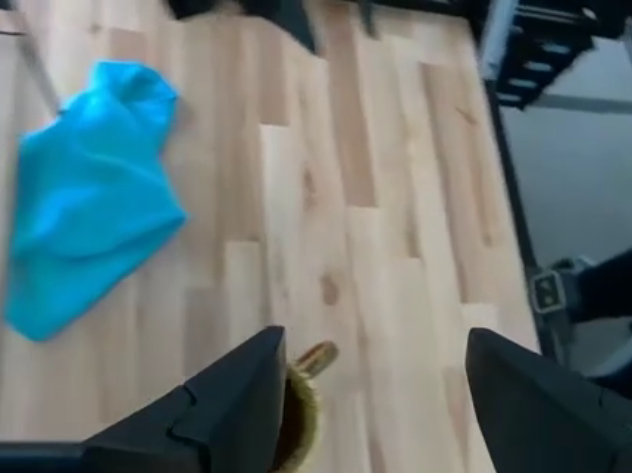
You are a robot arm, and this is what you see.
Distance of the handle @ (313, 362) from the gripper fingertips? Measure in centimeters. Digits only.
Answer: 32.9
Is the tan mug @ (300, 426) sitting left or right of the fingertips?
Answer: left
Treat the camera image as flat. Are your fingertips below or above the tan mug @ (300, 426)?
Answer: above
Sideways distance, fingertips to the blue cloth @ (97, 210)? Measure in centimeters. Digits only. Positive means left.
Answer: 24.1
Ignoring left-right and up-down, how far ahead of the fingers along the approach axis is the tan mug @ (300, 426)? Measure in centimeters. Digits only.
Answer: 22.2
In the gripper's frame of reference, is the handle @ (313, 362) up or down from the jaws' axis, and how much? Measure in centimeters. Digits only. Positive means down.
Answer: 17.1
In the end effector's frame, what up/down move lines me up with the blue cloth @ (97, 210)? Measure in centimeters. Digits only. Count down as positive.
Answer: 4.6
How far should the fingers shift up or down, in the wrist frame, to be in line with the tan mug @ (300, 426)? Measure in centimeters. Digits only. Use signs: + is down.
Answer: 19.7
